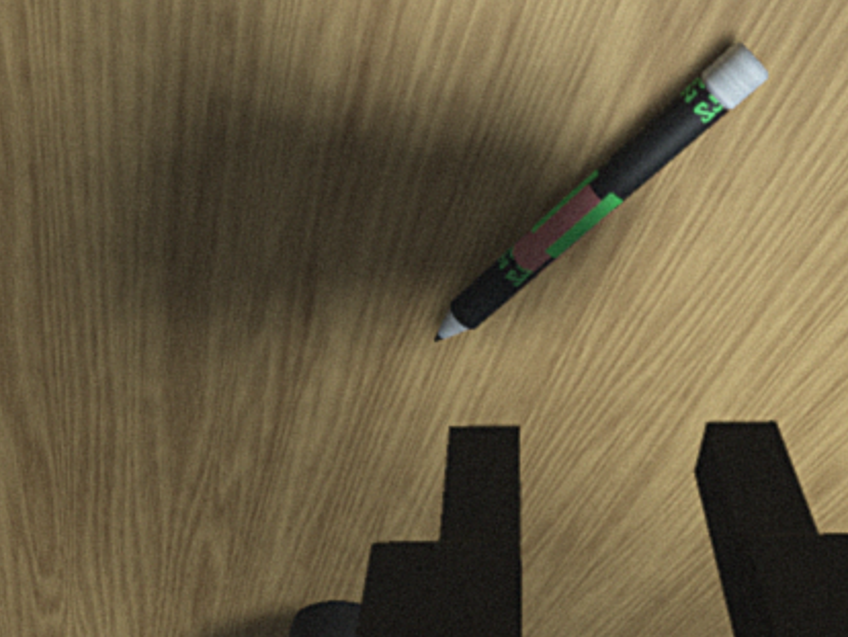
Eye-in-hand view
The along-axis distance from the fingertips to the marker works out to 69 millimeters.
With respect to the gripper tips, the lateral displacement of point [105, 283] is 145 millimeters to the left.
